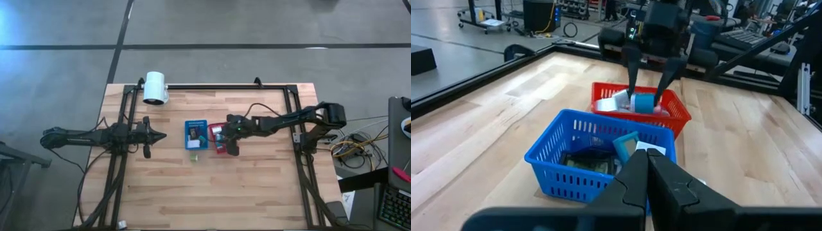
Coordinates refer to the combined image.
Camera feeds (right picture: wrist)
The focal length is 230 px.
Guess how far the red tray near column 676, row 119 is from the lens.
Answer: Approx. 34.1 cm.
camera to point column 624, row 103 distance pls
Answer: Approx. 37.1 cm.
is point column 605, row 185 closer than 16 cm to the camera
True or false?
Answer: False.
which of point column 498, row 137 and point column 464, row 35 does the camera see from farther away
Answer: Point column 464, row 35.
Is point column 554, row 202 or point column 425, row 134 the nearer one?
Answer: Point column 554, row 202.
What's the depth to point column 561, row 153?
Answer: Approx. 29.9 cm.
